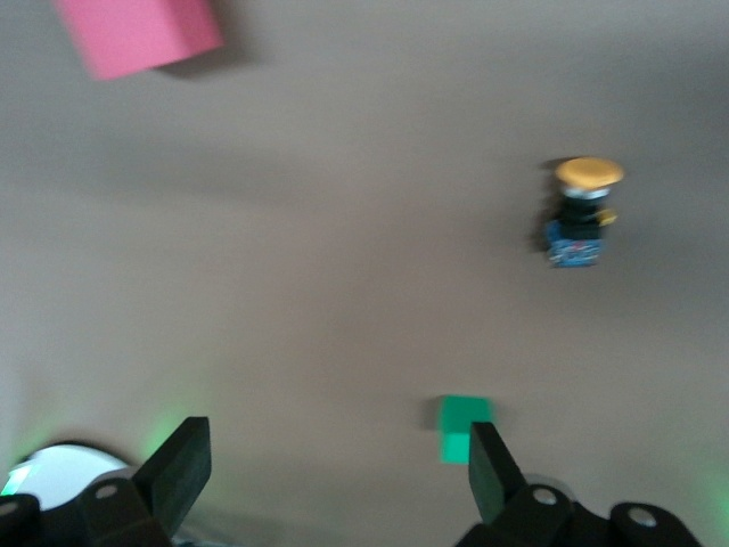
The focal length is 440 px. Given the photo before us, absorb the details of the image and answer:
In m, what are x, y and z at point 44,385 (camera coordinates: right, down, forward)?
(-0.383, 0.127, 0.518)

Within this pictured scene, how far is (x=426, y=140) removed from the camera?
1.078 ft

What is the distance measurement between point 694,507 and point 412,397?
0.412 metres

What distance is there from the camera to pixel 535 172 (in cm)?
33.7

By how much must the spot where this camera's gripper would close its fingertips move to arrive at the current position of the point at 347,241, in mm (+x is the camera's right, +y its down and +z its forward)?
(-7, -94, 217)

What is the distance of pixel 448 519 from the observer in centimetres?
62.0

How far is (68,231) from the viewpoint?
395 mm

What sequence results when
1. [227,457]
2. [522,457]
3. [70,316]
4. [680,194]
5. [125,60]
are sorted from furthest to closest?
[227,457]
[522,457]
[70,316]
[680,194]
[125,60]

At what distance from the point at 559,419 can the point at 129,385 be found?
1.615 ft

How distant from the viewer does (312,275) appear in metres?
0.404

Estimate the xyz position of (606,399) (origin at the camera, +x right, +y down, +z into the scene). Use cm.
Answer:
(25.4, 12.9, 46.7)

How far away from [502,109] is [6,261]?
18.39 inches

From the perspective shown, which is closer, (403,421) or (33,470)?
(403,421)

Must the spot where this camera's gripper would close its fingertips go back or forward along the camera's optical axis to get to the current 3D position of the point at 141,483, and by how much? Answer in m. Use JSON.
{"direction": "back", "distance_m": 0.050}

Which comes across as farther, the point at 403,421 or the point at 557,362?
the point at 403,421

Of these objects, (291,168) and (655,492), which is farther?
(655,492)

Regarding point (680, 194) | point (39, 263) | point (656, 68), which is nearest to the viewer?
point (656, 68)

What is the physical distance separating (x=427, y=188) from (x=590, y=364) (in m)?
0.253

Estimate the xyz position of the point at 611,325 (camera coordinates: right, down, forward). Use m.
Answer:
(0.228, 0.044, 0.412)

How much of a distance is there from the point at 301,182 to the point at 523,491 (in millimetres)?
293

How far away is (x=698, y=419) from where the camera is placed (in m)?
0.474

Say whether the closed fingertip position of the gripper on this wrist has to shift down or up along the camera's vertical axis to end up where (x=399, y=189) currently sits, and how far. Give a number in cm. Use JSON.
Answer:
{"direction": "up", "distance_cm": 13.3}

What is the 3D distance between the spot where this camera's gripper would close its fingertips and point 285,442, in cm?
41.9

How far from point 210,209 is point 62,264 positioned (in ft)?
0.558

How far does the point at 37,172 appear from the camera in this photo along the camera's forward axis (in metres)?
0.365

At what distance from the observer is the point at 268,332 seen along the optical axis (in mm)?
446

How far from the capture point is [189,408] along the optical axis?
1.716ft
